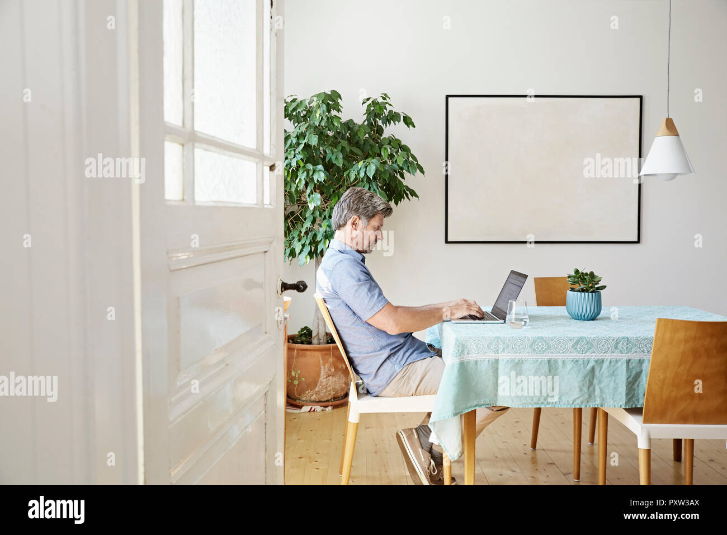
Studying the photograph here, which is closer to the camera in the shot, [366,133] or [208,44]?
[208,44]

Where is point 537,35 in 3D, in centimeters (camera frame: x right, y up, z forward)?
(126, 168, 410)

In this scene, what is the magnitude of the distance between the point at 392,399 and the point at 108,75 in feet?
6.25

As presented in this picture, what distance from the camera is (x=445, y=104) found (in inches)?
161

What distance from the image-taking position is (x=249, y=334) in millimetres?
1233

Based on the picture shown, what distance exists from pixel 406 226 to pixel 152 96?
3462mm

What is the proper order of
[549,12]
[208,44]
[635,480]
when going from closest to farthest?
[208,44] < [635,480] < [549,12]

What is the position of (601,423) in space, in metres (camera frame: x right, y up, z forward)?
(1.06, -0.69, 2.51)

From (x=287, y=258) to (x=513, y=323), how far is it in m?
1.95

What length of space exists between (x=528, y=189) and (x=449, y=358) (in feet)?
7.85

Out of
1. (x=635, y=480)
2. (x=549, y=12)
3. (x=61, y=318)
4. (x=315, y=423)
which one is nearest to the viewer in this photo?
(x=61, y=318)

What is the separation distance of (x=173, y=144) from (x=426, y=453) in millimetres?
1981

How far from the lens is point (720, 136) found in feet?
13.8

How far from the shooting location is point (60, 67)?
2.06 ft

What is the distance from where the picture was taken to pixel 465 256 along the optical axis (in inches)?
165

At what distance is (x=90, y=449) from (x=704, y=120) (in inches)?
186

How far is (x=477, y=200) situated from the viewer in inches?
163

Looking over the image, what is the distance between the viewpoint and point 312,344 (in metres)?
3.78

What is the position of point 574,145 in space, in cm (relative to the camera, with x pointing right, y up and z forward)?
(155, 89, 415)

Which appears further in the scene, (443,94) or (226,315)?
(443,94)

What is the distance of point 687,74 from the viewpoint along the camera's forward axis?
416cm

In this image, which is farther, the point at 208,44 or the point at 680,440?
the point at 680,440

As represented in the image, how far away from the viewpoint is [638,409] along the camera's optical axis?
2193 mm
